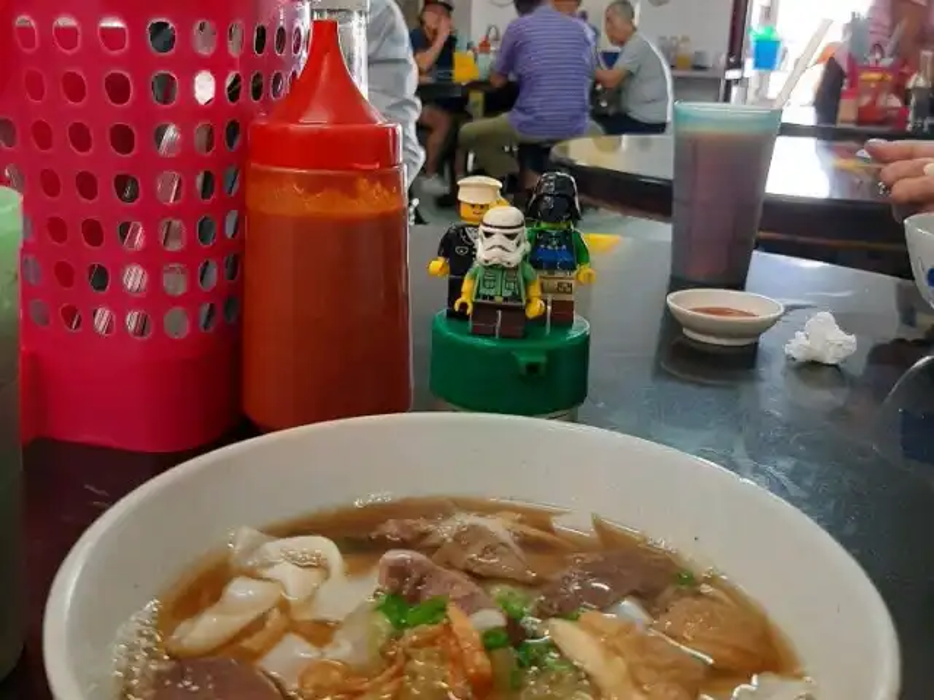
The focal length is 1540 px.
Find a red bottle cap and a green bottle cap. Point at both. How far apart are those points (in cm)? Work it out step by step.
Red bottle cap: at (326, 118), depth ≈ 41.8 cm
Green bottle cap: at (510, 368), depth ≈ 44.0 cm
Offset across the image ≈ 8.5 cm
Depth offset = 44.0 − 41.8 = 2.2 cm
Straight-line distance = √(offset across the image² + depth offset²) = √(8.5² + 2.2²) = 8.8 cm
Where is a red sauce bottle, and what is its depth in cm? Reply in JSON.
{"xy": [326, 254], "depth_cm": 42.2}
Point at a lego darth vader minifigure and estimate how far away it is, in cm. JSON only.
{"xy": [558, 244], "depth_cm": 45.4}
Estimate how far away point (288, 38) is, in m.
0.46
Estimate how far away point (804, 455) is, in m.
0.46
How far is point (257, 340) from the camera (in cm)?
43.1
